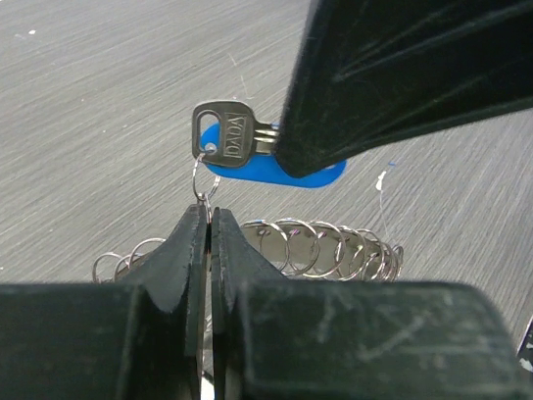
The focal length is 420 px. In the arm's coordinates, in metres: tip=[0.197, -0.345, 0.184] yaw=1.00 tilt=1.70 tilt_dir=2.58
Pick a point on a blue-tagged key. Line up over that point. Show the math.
Blue-tagged key: pixel (234, 144)
Spot straight below the gripper: (189, 393)
Gap right in the image: about 0.006 m
Gap up in the image: about 0.007 m
Image right, in the arm's axes = (cos(yaw), sin(yaw)) = (cos(1.00), sin(1.00)) = (0.540, 0.841)
Image up, in the arm's axes = (-sin(yaw), cos(yaw)) = (-0.841, 0.540)
Move = gap right * image right + gap up * image up = 0.006 * (0.540, 0.841) + 0.007 * (-0.841, 0.540) = (-0.003, 0.009) m
Target = tip + move = (0.197, -0.345) + (-0.003, 0.009) = (0.194, -0.336) m
Distance to move = sqrt((-0.003)^2 + 0.009^2) = 0.009 m
Lined up before moving (within 0.02 m)? 0.009 < 0.02, so yes
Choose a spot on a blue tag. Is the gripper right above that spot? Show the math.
Blue tag: pixel (263, 170)
Spot straight below the gripper: (189, 393)
Gap right in the image: about 0.017 m
Gap up in the image: about 0.005 m
Image right, in the arm's axes = (cos(yaw), sin(yaw)) = (cos(1.00), sin(1.00)) = (0.540, 0.841)
Image up, in the arm's axes = (-sin(yaw), cos(yaw)) = (-0.841, 0.540)
Move = gap right * image right + gap up * image up = 0.017 * (0.540, 0.841) + 0.005 * (-0.841, 0.540) = (0.005, 0.017) m
Target = tip + move = (0.197, -0.345) + (0.005, 0.017) = (0.202, -0.328) m
Distance to move = sqrt(0.005^2 + 0.017^2) = 0.018 m
Lined up (within 0.02 m)? 0.018 < 0.02, so yes
